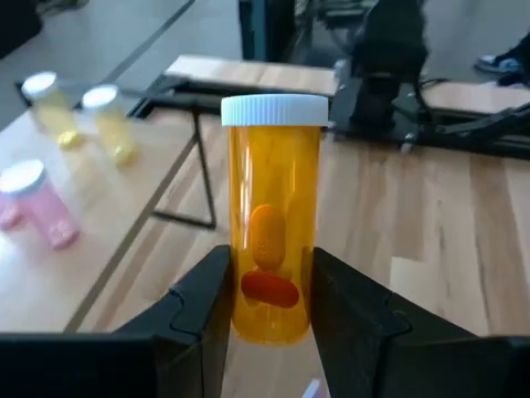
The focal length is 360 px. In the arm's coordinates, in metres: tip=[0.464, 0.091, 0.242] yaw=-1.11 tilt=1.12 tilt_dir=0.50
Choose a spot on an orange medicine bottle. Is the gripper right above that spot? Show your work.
Orange medicine bottle: pixel (271, 216)
Where the gripper would land: (275, 264)
Offset right in the picture: about -0.001 m
Offset up in the picture: about -0.002 m
Picture right, in the arm's axes = (cos(yaw), sin(yaw)) = (cos(-1.11), sin(-1.11)) = (0.445, -0.896)
Picture up, in the arm's axes = (-sin(yaw), cos(yaw)) = (0.896, 0.445)
Move = offset right * picture right + offset up * picture up = -0.001 * (0.445, -0.896) + (-0.002) * (0.896, 0.445) = (-0.002, 0.000) m
Goal = tip + move = (0.464, 0.091) + (-0.002, 0.000) = (0.462, 0.091) m
Distance to move = sqrt((-0.002)^2 + 0.000^2) = 0.002 m
Lined up (within 0.02 m)? 0.002 < 0.02, so yes
